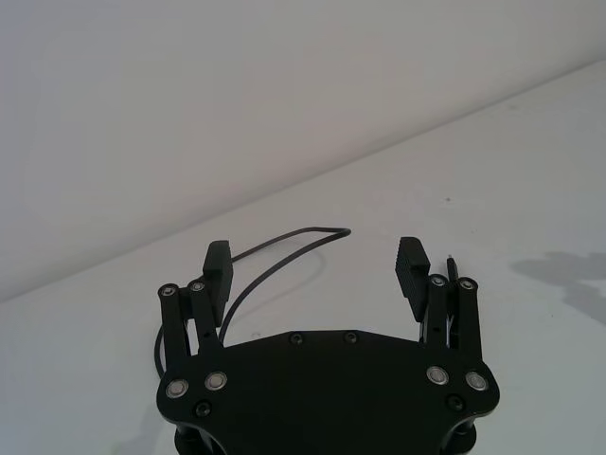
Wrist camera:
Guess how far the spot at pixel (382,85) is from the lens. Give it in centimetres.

55 cm

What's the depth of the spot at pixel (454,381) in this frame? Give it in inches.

4 in

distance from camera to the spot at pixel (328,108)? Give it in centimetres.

52 cm

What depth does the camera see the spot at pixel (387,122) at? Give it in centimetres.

57 cm

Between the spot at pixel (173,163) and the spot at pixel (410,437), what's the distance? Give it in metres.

0.43 m

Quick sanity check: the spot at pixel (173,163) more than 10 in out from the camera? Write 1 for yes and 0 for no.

1

